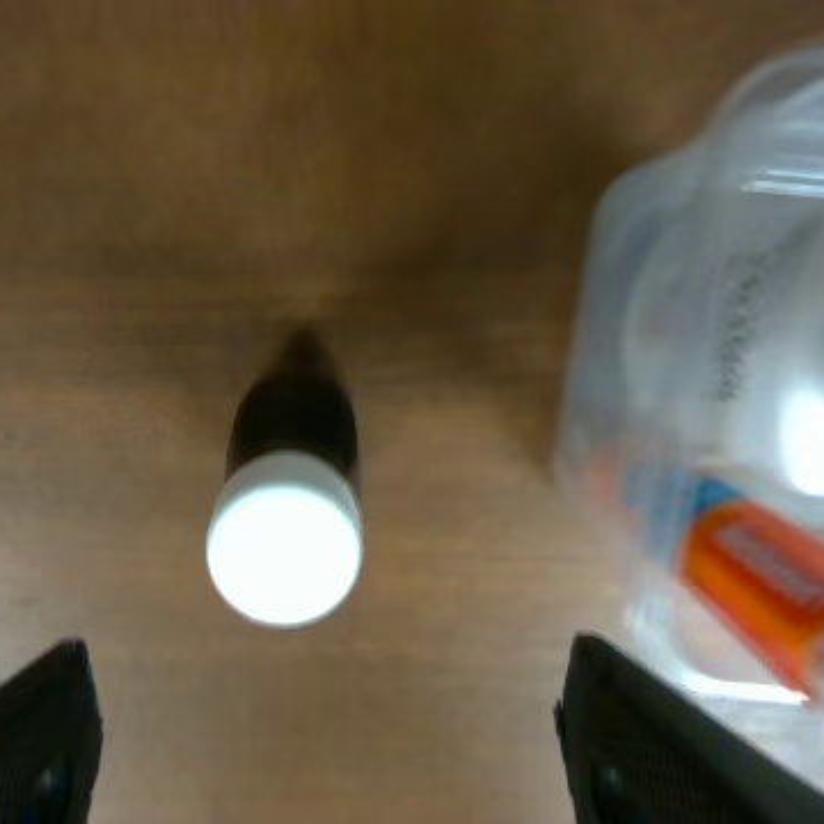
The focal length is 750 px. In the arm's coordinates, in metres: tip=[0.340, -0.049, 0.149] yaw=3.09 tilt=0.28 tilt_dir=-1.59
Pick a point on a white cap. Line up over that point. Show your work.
White cap: at (284, 552)
Where the gripper would land: (334, 548)
Error right in the image ≈ -0.009 m
Error up in the image ≈ -0.001 m
Image right, in the arm's axes = (cos(yaw), sin(yaw)) = (cos(3.09), sin(3.09)) = (-0.999, 0.052)
Image up, in the arm's axes = (-sin(yaw), cos(yaw)) = (-0.052, -0.999)
Move = error right * image right + error up * image up = -0.009 * (-0.999, 0.052) + (-0.001) * (-0.052, -0.999) = (0.009, 0.001) m
New position = tip + move = (0.340, -0.049) + (0.009, 0.001) = (0.349, -0.048) m
Length of the move = sqrt(0.009^2 + 0.001^2) = 0.009 m
Already lined up (within 0.02 m)? 0.009 < 0.02, so yes
